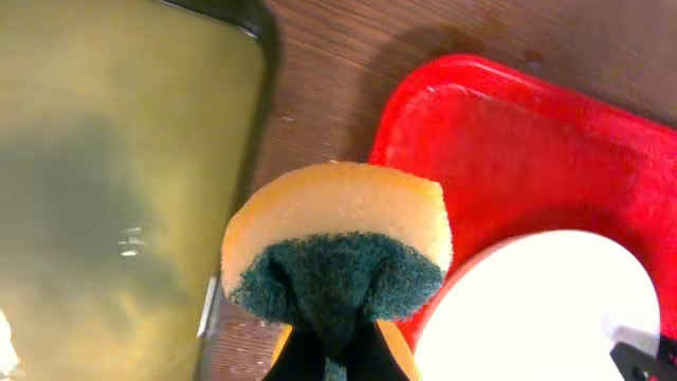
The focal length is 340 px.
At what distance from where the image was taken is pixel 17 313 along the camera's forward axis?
0.184m

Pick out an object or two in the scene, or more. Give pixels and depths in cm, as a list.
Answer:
- sponge (339,243): 6.9 cm
- white plate (550,307): 24.1 cm

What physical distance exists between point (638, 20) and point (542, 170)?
119 mm

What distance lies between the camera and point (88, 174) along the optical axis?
0.178 m

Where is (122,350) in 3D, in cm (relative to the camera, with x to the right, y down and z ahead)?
(-12.7, 9.3, 19.8)

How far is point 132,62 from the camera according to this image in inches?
6.80

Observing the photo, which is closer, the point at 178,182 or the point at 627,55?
the point at 178,182

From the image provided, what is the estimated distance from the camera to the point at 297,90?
19.4 cm

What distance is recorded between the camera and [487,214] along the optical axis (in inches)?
8.96

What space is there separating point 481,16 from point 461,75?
1.65 inches

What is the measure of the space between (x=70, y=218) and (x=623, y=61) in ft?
1.163

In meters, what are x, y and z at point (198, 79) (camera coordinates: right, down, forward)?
(-0.075, -0.059, 0.180)

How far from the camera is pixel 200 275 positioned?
19.9 cm

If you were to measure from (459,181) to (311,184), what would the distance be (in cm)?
16.8

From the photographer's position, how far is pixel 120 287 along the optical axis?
7.56 inches

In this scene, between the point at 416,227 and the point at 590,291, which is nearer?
the point at 416,227

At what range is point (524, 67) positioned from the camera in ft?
0.713

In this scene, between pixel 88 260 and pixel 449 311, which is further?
pixel 449 311
